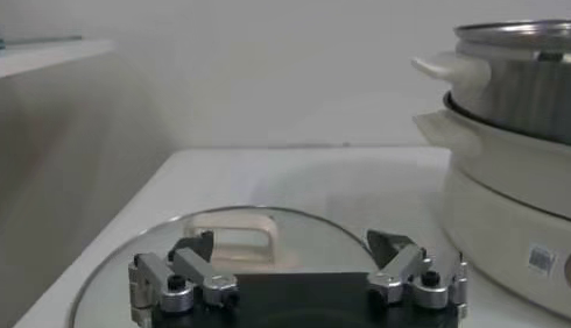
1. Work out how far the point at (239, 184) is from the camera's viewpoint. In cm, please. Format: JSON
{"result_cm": 57.7}
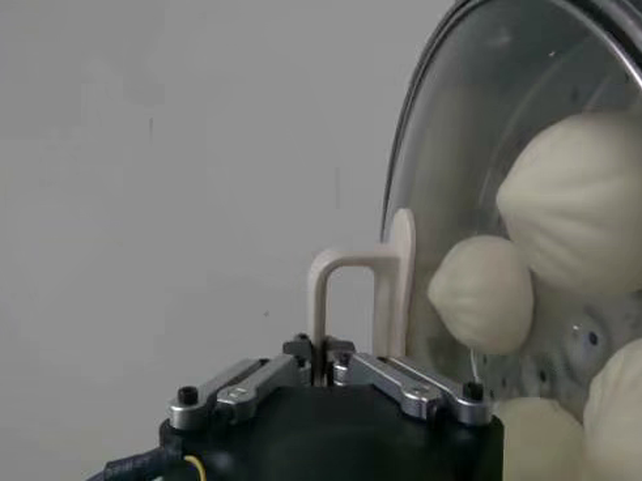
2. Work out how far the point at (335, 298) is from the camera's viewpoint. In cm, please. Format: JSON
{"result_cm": 52.6}
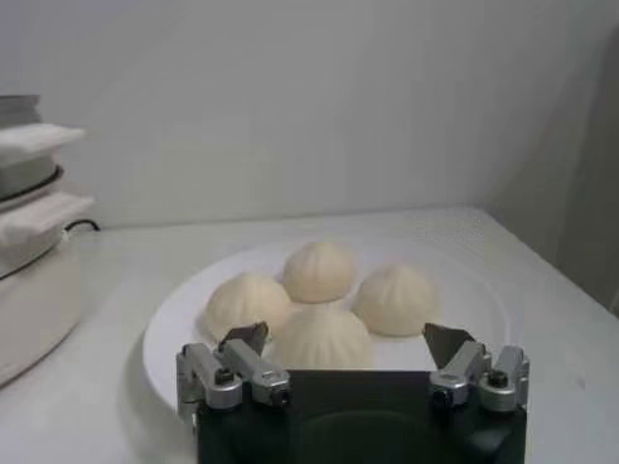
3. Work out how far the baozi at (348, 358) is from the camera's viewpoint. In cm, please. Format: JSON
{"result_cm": 29.2}
